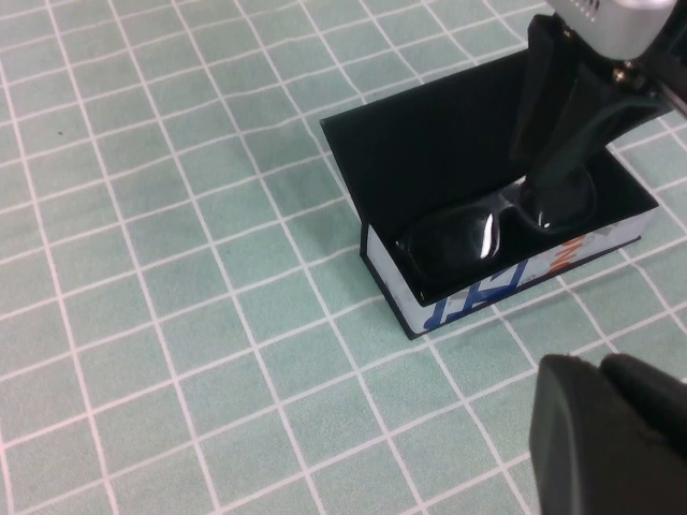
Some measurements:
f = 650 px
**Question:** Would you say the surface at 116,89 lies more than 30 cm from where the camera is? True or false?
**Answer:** True.

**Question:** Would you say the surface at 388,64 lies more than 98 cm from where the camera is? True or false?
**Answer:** False.

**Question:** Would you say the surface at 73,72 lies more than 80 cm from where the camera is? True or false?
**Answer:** False.

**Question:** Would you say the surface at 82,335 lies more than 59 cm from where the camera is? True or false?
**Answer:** False.

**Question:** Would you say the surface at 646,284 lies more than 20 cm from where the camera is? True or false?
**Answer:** True.

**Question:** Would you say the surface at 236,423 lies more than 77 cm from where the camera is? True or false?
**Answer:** False.

